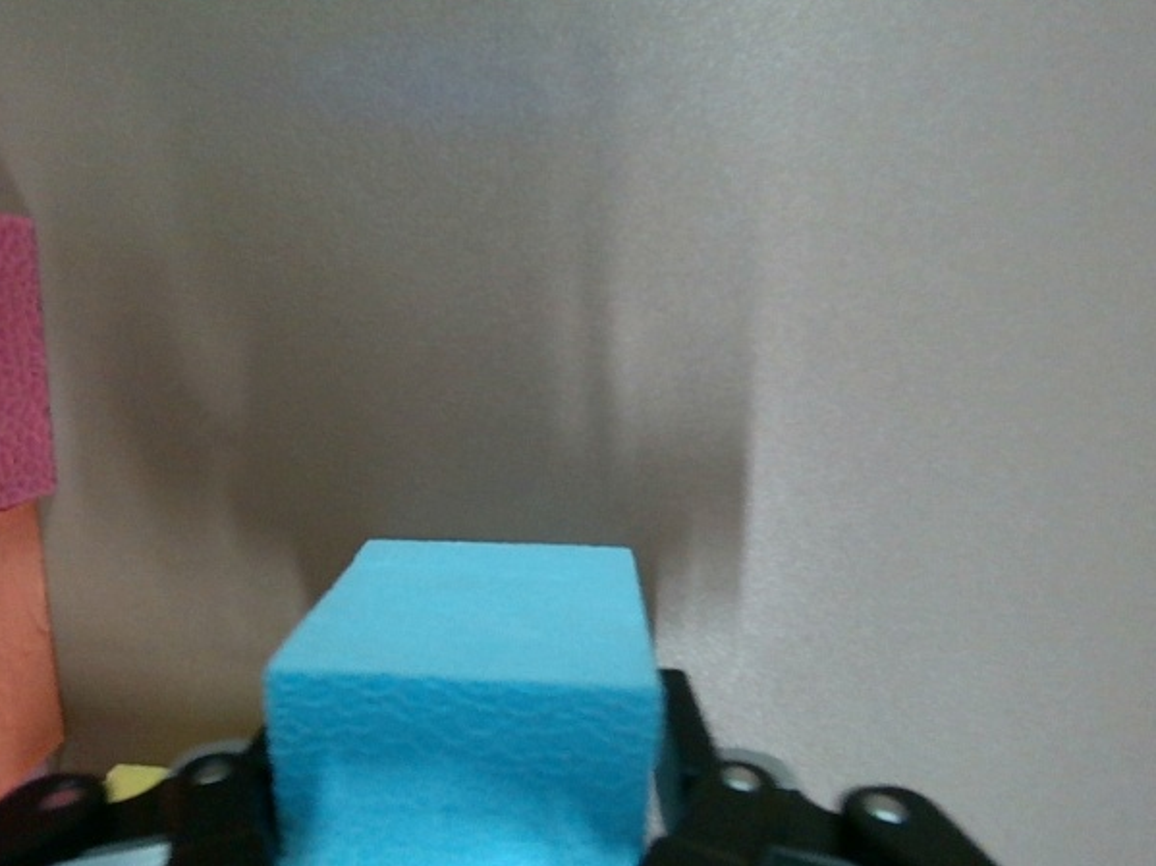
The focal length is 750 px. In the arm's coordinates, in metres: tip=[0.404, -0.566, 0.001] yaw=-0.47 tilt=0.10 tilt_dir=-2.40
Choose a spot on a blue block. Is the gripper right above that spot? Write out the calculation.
Blue block: at (471, 687)
Where the gripper would land: (497, 724)
Error right in the image ≈ 0.002 m
Error up in the image ≈ 0.036 m
Image right, in the arm's axes = (cos(yaw), sin(yaw)) = (cos(-0.47), sin(-0.47)) = (0.892, -0.453)
Image up, in the arm's axes = (-sin(yaw), cos(yaw)) = (0.453, 0.892)
Move = error right × image right + error up × image up = 0.002 × (0.892, -0.453) + 0.036 × (0.453, 0.892) = (0.018, 0.031) m
Target = tip + move = (0.404, -0.566) + (0.018, 0.031) = (0.422, -0.535) m
Distance to move = √(0.018² + 0.031²) = 0.036 m
Lined up (within 0.02 m)? 0.036 ≥ 0.02, so no
